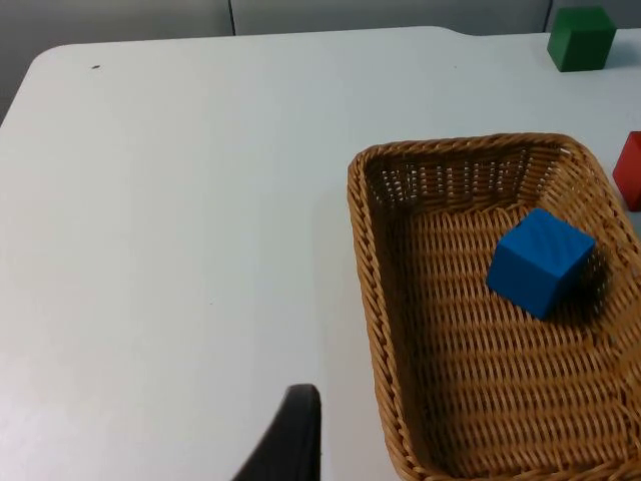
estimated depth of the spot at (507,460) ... 393 millimetres
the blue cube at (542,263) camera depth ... 427 millimetres
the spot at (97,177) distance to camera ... 606 millimetres
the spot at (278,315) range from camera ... 487 millimetres
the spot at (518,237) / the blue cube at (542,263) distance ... 26 millimetres
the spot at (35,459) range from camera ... 419 millimetres
